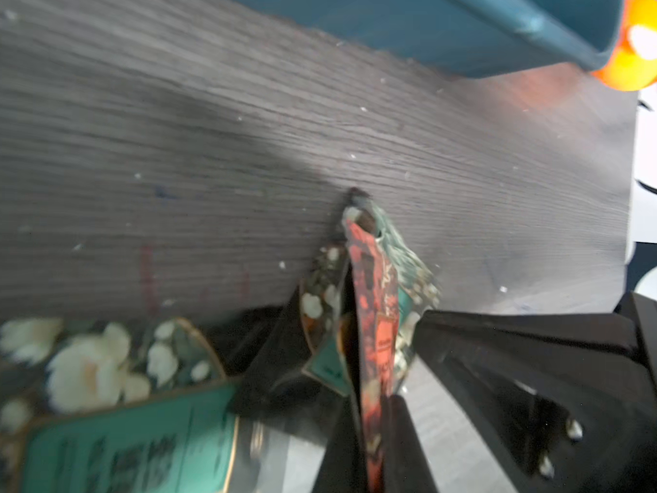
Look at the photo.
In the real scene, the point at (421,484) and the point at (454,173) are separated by 14.5 cm, point to point.
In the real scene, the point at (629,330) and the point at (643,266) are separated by 55.3 cm, point to point.
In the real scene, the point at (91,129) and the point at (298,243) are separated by 6.4 cm, point to point.
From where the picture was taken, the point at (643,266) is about 47.2 cm away.
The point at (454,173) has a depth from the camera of 17.1 cm.
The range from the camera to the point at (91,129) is 8.5 cm.
